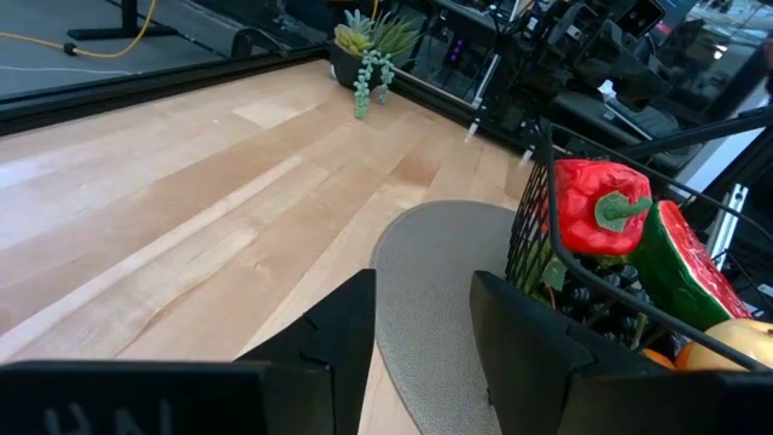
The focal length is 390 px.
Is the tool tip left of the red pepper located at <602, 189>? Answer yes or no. Yes
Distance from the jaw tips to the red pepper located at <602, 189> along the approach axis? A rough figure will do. Estimated 0.17m.
